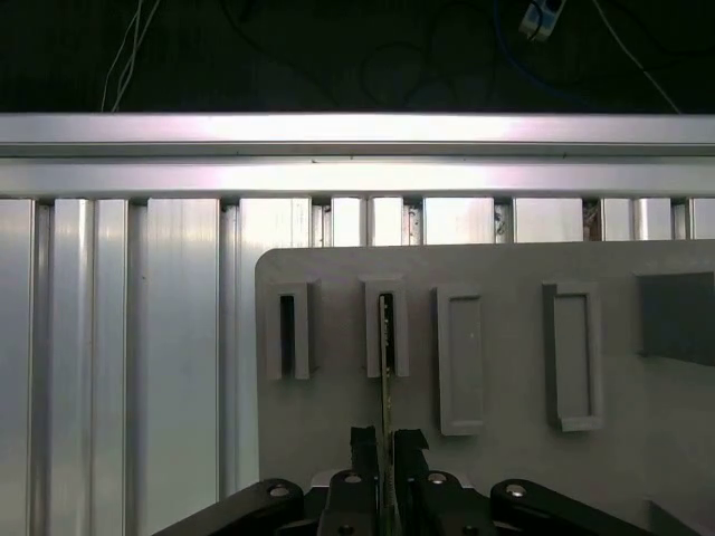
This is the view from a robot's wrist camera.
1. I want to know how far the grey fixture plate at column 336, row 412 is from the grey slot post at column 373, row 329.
4.2 cm
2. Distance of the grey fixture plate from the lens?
18.2 cm
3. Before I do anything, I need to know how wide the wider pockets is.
1.8 cm
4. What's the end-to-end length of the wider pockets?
5.8 cm
